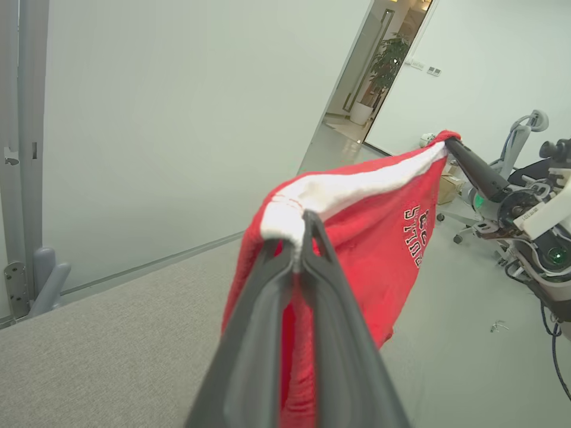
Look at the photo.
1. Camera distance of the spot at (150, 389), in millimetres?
381 millimetres from the camera.
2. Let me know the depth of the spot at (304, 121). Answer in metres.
1.166 metres from the camera.
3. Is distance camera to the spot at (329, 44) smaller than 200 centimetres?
yep
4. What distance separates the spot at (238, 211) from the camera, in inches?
46.2 inches.
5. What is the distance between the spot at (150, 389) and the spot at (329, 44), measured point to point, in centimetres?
approx 110.5 centimetres
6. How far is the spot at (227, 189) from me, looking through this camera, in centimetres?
Around 104.1 centimetres.
